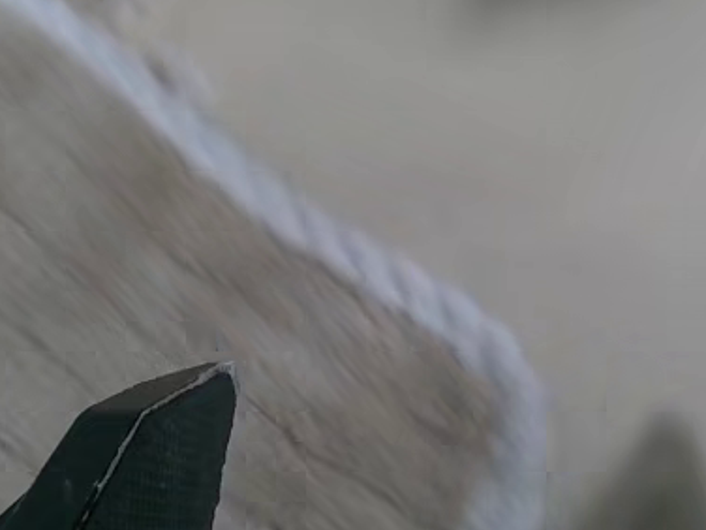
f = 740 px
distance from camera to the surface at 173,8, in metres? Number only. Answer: 0.162
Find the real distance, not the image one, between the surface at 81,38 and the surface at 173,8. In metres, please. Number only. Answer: 0.020
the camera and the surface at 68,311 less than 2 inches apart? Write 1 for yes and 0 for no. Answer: 0
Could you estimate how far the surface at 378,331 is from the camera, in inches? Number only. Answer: 4.4
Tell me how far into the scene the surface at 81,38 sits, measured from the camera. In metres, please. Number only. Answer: 0.155
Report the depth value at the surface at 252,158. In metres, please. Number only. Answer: 0.133
